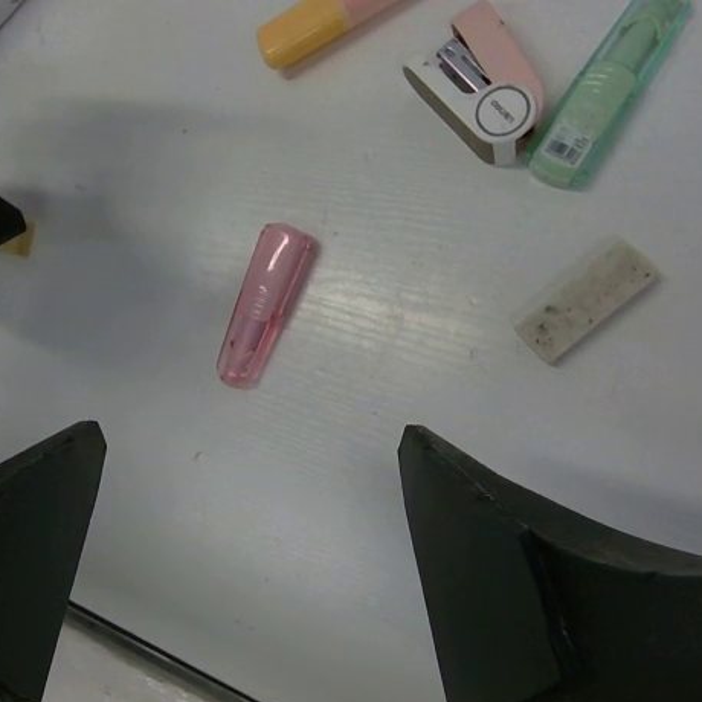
The side-to-side move that centers the gripper on the grey eraser is 0.132 m right.
The Euclidean distance from the gripper fingertips to the green marker at x=612, y=86 is 0.211 m.
The approach-axis offset between the TCP and the pink marker at x=266, y=307 is 0.129 m.
